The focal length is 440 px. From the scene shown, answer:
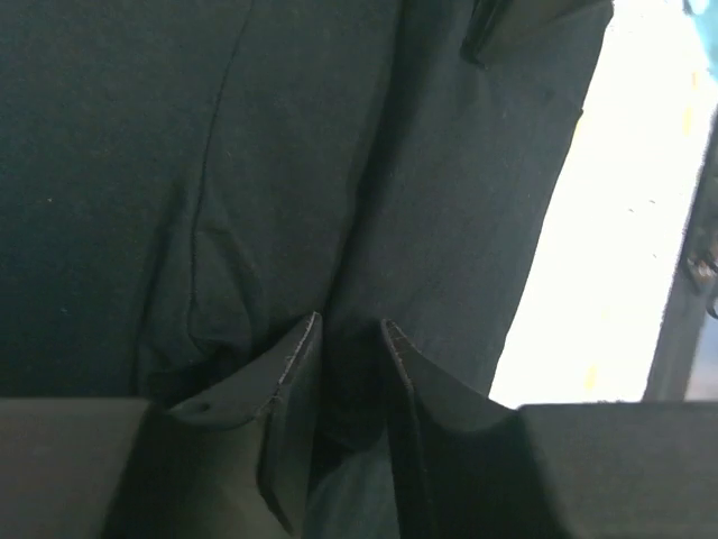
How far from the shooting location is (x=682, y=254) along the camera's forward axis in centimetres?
40.9

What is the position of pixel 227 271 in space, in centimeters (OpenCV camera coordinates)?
(-3.6, -0.1, 13.0)

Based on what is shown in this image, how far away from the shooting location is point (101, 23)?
0.344ft

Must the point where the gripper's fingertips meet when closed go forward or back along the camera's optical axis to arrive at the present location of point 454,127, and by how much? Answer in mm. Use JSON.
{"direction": "forward", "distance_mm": 30}

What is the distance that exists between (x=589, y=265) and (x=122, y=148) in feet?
0.91

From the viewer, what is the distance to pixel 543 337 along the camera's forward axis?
10.05 inches

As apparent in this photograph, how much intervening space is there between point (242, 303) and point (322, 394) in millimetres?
47

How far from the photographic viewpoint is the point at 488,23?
7.03 inches

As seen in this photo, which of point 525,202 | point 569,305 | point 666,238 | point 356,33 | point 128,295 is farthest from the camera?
point 666,238

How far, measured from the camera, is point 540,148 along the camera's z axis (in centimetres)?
21.9

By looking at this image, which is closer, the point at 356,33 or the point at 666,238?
the point at 356,33

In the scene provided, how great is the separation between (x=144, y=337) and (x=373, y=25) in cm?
12.8

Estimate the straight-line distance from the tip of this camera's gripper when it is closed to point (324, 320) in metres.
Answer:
0.009

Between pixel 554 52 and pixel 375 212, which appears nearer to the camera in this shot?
pixel 375 212

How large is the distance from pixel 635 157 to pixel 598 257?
91 millimetres

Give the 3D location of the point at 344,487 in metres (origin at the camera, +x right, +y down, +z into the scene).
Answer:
(-0.002, 0.084, 0.172)

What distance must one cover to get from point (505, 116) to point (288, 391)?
0.17 m

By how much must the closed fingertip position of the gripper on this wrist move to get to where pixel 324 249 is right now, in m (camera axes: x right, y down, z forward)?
(-0.007, -0.026, 0.002)

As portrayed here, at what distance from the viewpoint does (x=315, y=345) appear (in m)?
0.13

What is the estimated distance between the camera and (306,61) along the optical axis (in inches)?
5.49

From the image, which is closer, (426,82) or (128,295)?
(128,295)

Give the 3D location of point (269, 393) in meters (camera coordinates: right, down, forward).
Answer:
(-0.015, 0.022, 0.082)

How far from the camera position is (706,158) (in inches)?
16.95

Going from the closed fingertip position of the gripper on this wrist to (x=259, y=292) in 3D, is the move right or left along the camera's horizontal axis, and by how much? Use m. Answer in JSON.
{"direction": "left", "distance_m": 0.027}

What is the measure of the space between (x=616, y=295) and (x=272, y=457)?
328mm

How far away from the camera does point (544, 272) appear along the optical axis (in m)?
0.25

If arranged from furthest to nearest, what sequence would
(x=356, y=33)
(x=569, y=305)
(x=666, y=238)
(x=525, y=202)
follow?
1. (x=666, y=238)
2. (x=569, y=305)
3. (x=525, y=202)
4. (x=356, y=33)
